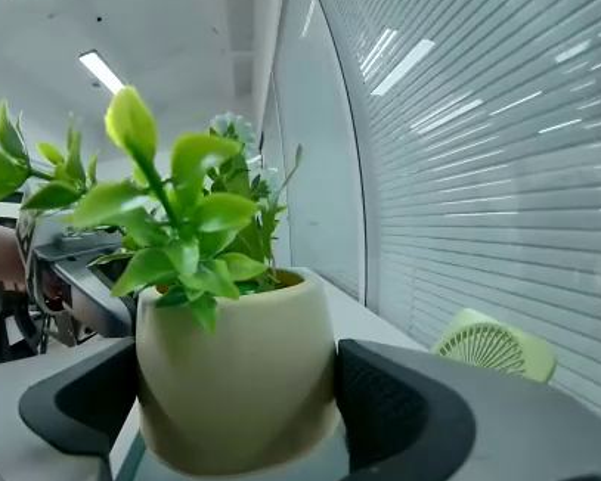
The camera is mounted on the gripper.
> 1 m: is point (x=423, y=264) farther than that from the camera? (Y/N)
N
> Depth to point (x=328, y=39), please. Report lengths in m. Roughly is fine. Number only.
0.66
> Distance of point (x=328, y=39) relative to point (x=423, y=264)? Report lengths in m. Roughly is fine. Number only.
0.80
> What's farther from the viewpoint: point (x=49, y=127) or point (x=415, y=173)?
point (x=49, y=127)
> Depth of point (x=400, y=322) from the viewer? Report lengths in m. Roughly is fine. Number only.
0.56
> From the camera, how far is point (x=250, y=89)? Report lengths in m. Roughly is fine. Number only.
3.19
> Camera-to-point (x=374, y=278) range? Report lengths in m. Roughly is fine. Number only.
0.66
